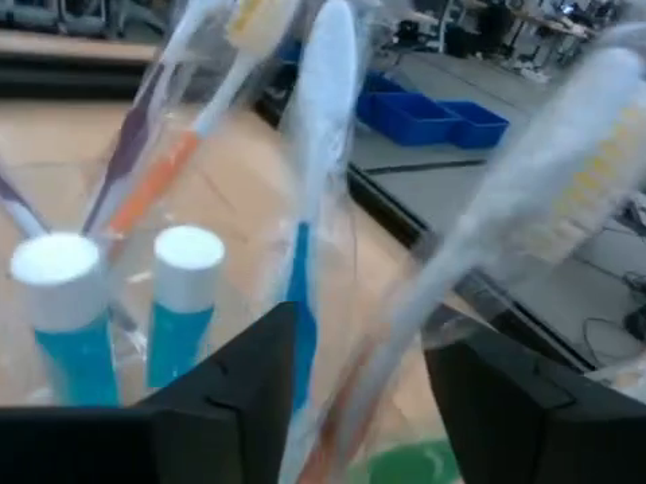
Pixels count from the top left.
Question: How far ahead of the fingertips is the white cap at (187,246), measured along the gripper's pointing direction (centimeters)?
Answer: 3.5

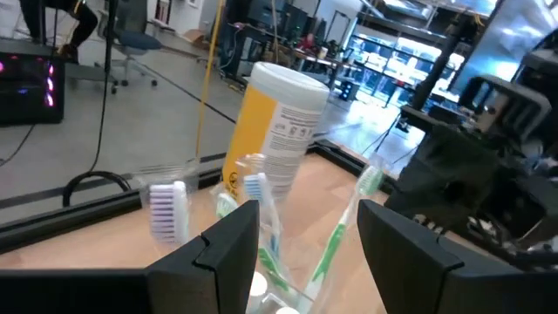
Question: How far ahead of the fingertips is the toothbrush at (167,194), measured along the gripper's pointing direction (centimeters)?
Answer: 2.1

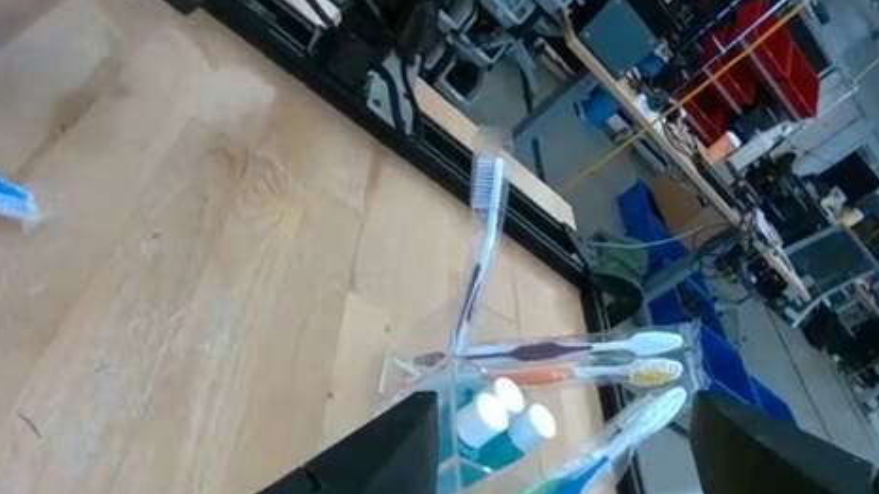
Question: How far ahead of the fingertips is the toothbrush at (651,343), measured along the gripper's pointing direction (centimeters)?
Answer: 24.0

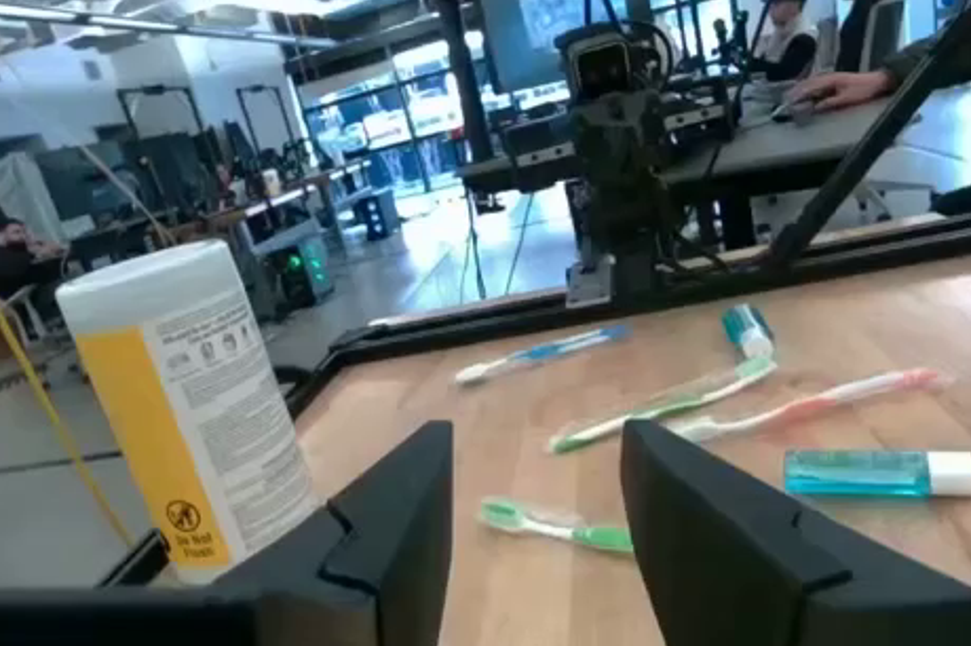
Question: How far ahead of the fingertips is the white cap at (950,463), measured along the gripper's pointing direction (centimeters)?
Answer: 20.9

